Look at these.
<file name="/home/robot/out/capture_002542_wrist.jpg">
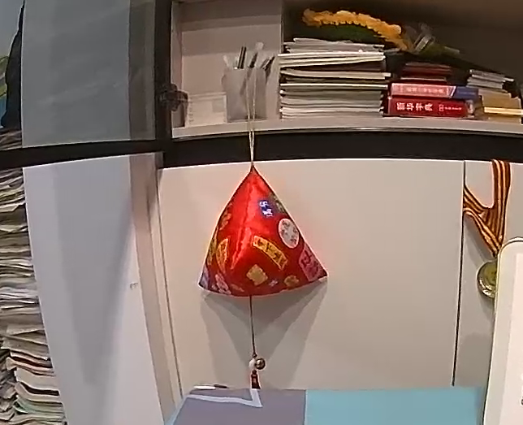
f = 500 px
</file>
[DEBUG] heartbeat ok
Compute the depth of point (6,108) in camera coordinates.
The camera sees point (6,108) at a depth of 91.3cm.
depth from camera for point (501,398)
The camera is separated from point (501,398) by 48.3cm.
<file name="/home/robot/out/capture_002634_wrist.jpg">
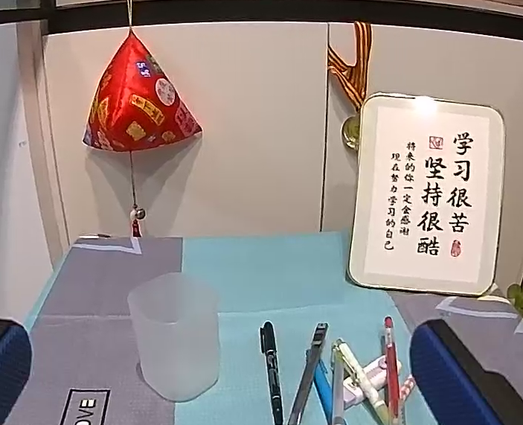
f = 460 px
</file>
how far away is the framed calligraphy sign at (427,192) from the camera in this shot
From the lens, the framed calligraphy sign at (427,192) is about 54.4cm away.
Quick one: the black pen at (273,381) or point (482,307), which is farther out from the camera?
Comparing point (482,307) with the black pen at (273,381), the object at greater depth is point (482,307).
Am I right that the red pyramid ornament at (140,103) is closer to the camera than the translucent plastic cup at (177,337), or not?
no
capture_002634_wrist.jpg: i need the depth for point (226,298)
From the lens, point (226,298) is about 53.4cm away.
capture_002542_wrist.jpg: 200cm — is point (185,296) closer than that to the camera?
yes
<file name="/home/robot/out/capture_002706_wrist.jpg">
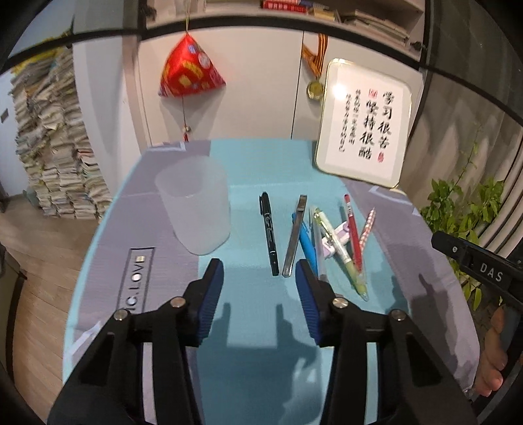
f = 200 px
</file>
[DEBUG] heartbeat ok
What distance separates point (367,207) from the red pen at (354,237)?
The 3D distance between point (367,207) and the red pen at (354,237) comes to 10.9cm.
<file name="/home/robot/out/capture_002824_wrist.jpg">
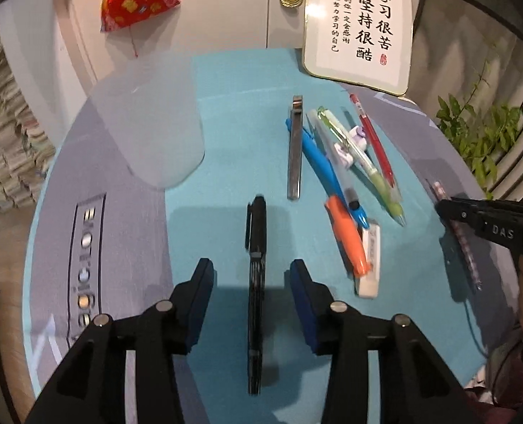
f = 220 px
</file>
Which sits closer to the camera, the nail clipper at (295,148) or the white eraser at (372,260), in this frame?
Between the nail clipper at (295,148) and the white eraser at (372,260), the lens is nearest to the white eraser.
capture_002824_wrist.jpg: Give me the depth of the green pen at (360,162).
Judging by eye, the green pen at (360,162) is 17.7cm from the camera.
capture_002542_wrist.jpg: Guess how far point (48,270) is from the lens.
Point (48,270) is at a depth of 87.1cm.
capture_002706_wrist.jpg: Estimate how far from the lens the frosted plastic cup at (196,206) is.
In camera coordinates, the frosted plastic cup at (196,206) has a depth of 18.2cm.
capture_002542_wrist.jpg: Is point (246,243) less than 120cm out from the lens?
yes
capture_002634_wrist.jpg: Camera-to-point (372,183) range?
Measured from the camera, point (372,183) is 55.8cm away.
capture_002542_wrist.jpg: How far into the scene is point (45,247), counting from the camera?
The distance between the lens and point (45,247) is 86.4cm.
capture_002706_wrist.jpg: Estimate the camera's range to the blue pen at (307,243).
The blue pen at (307,243) is at a depth of 24.3cm.
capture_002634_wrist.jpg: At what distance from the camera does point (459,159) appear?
Point (459,159) lies at roughly 53.6cm from the camera.
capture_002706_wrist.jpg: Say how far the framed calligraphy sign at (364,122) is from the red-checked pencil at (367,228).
Taking depth into account, the framed calligraphy sign at (364,122) and the red-checked pencil at (367,228) are 21.3cm apart.
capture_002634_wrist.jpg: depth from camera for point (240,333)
The picture puts point (240,333) at a depth of 47.8cm.
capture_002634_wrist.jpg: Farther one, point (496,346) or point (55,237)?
As for point (496,346) and point (55,237), the farther away is point (55,237).
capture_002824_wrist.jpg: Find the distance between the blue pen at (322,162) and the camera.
Measured from the camera, the blue pen at (322,162) is 17.7cm away.
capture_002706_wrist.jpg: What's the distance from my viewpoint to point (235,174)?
In camera coordinates, point (235,174) has a depth of 35.7cm.
